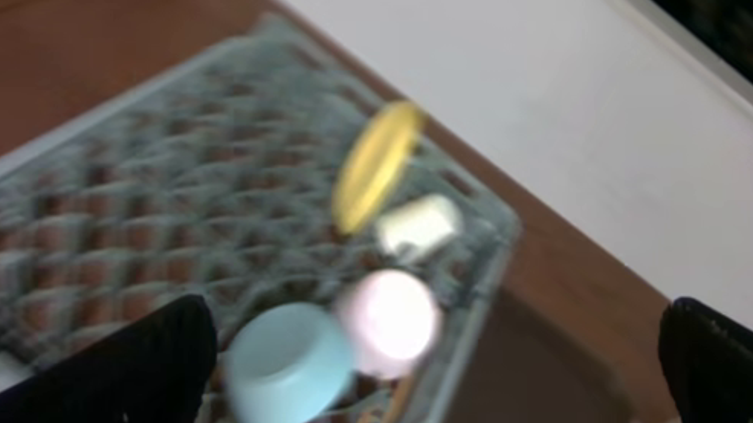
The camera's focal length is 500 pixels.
> Would you need to slide right to line up with the light blue bowl at [287, 356]?
no
> Would a 0.4 meters advance of the TCP along its approach vector fall short of the light blue bowl at [287, 356]?
no
> For the hand to aim right at the light blue bowl at [287, 356], up or down according to its camera?
down
